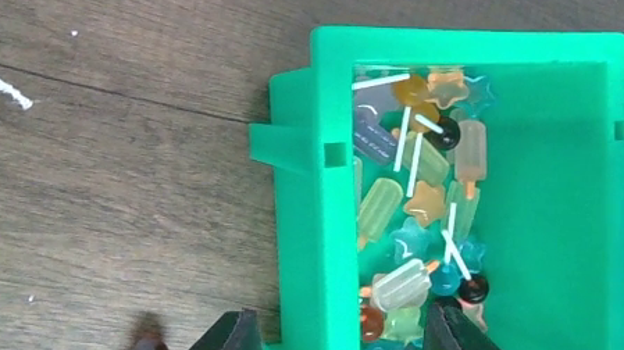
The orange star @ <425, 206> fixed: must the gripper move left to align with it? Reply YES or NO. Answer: NO.
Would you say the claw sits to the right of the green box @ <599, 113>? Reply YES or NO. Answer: NO.
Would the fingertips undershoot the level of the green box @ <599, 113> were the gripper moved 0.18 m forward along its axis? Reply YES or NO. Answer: NO.
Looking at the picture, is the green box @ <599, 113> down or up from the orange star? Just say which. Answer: Up.
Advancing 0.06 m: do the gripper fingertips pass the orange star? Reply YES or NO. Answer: NO.
